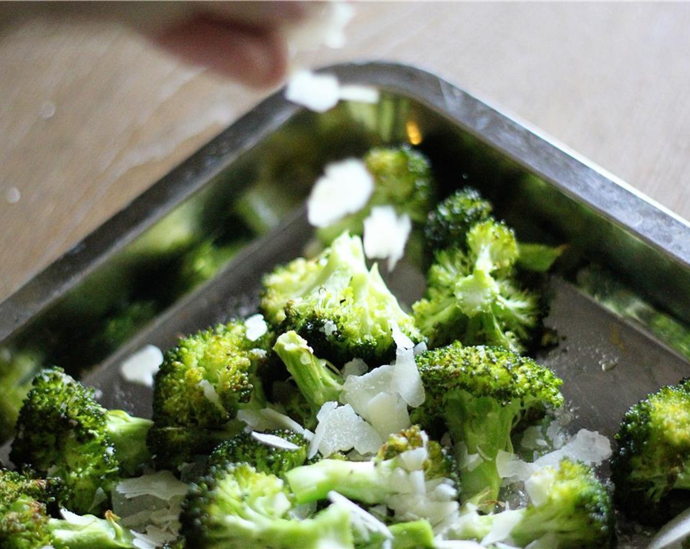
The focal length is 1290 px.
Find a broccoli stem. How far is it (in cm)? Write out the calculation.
Pixel: (481, 441)
Opposite edges: (480, 397), (481, 503)
Size in pixels = sqrt((481 - 480)^2 + (503 - 397)^2) = 106 px
True size ≈ 3.2 cm
Distance = focal length * true size / size in pixels = 1290 * 3.2 / 106 = 38.9 cm
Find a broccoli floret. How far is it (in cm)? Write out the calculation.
Pixel: (388, 480)
Opposite edges: (285, 476), (453, 481)
Size in pixels = sqrt((453 - 285)^2 + (481 - 476)^2) = 168 px
True size ≈ 4.8 cm
Distance = focal length * true size / size in pixels = 1290 * 4.8 / 168 = 36.9 cm
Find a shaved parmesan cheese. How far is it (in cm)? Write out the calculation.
Pixel: (571, 449)
Opposite edges: (499, 470), (609, 442)
Size in pixels = sqrt((609 - 499)^2 + (470 - 442)^2) = 114 px
True size ≈ 3.5 cm
Distance = focal length * true size / size in pixels = 1290 * 3.5 / 114 = 39.6 cm
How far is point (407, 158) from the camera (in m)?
0.469
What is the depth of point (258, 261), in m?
0.481
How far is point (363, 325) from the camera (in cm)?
40.5
